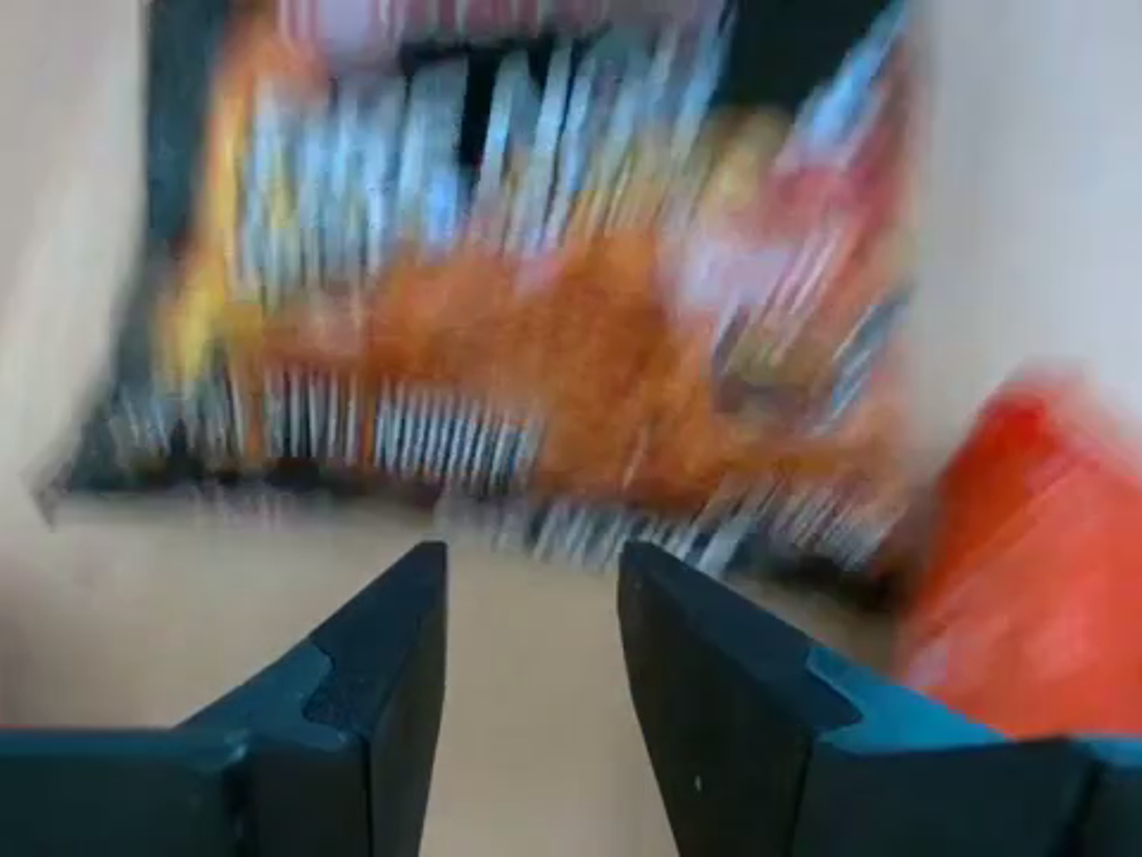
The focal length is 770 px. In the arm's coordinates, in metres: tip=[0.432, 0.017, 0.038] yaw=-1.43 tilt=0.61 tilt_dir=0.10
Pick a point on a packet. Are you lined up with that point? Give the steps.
Packet: pixel (522, 263)
Going straight down, the gripper lands at: (509, 587)
Error right in the image ~ 0.001 m
Error up in the image ~ 0.047 m
Image right, in the arm's axes = (cos(yaw), sin(yaw)) = (cos(-1.43), sin(-1.43)) = (0.140, -0.990)
Image up, in the arm's axes = (-sin(yaw), cos(yaw)) = (0.990, 0.140)
Move = error right * image right + error up * image up = 0.001 * (0.140, -0.990) + 0.047 * (0.990, 0.140) = (0.047, 0.006) m
Target = tip + move = (0.432, 0.017) + (0.047, 0.006) = (0.479, 0.023) m
Distance to move = sqrt(0.047**2 + 0.006**2) = 0.047 m
Lined up (within 0.02 m)? 0.047 >= 0.02, so no
